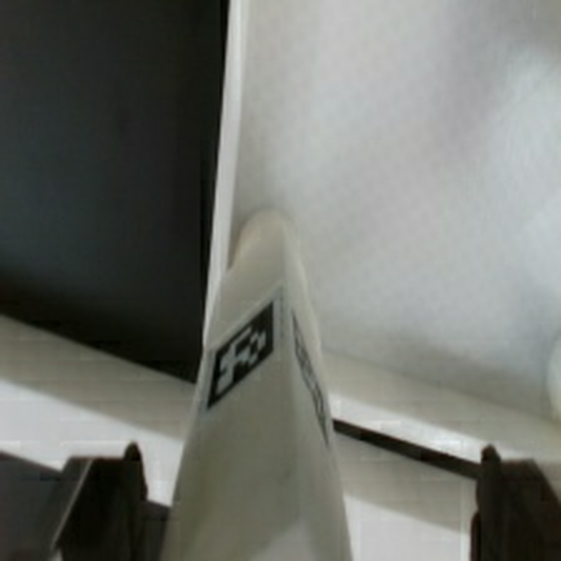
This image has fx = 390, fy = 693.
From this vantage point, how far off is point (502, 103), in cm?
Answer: It's 17.8cm away.
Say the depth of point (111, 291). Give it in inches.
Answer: It's roughly 7.5in from the lens.
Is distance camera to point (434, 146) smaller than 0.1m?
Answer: No
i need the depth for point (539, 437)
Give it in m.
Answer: I'd estimate 0.204m.
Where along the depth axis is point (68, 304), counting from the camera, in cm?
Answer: 19.1cm from the camera.
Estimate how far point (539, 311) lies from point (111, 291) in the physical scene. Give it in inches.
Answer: Around 8.3in, point to point.
